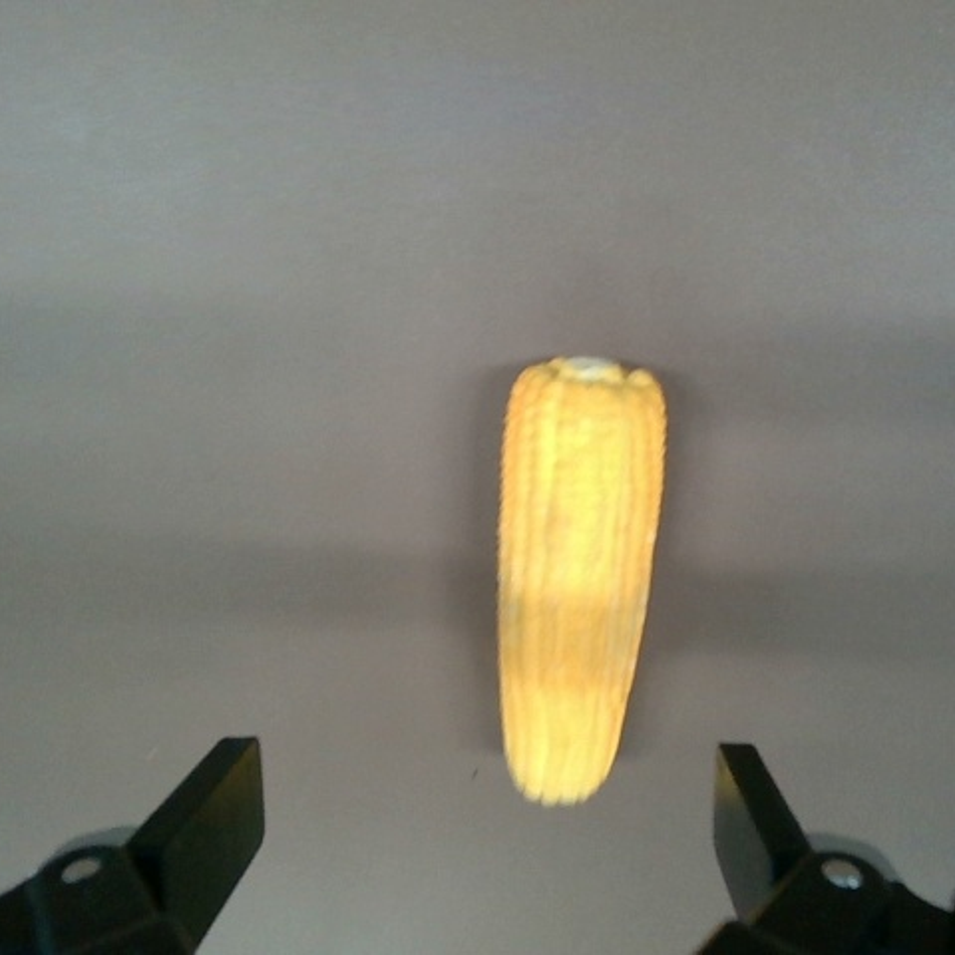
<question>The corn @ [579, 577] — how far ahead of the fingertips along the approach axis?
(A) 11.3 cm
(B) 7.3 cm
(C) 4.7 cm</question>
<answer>(B)</answer>
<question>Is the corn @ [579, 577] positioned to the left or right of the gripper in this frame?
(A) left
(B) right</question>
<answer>(B)</answer>
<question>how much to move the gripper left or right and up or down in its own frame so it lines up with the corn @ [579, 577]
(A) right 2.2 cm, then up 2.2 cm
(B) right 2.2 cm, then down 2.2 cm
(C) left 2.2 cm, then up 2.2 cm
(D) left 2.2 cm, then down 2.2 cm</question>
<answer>(A)</answer>
